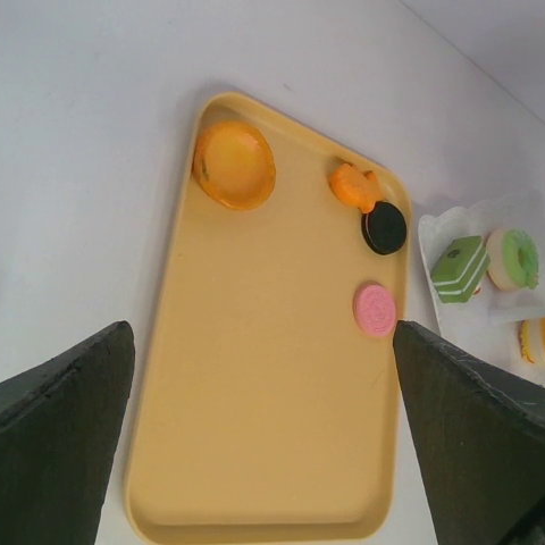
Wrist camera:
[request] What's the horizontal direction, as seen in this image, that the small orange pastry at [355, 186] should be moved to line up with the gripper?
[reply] left
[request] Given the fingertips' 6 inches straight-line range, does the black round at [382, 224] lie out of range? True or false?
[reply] True.
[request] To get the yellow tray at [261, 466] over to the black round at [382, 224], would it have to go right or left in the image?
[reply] right
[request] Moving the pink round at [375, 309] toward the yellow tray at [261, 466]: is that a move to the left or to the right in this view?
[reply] left
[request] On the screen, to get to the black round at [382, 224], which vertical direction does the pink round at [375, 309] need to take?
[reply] up
